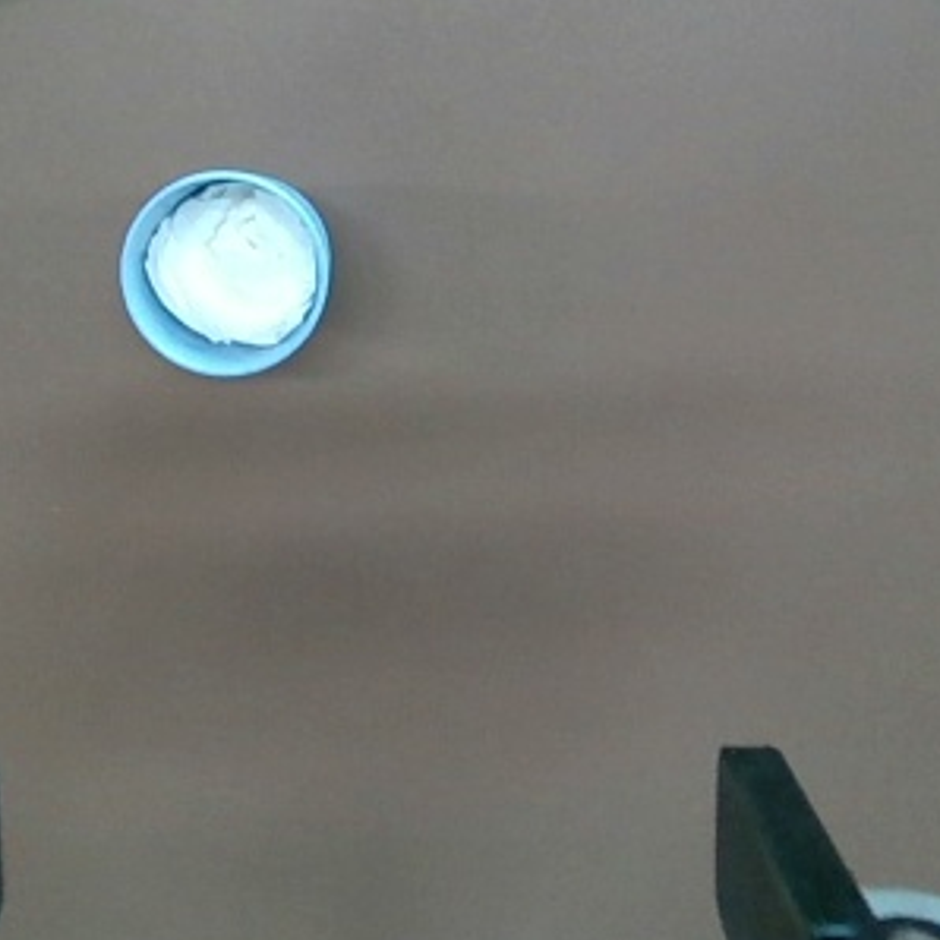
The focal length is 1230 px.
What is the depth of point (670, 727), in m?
0.61
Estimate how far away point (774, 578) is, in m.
0.60
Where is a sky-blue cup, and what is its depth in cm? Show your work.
Position in the image: (222, 361)
Endpoints: (225, 171), (225, 376)
Size in the image = 376 - 171 = 205 px
Physical size ≈ 8.9 cm
Distance from the camera = focal length * physical size / size in the image = 1230 * 8.9 / 205 = 53.4 cm
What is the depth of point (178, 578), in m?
0.59
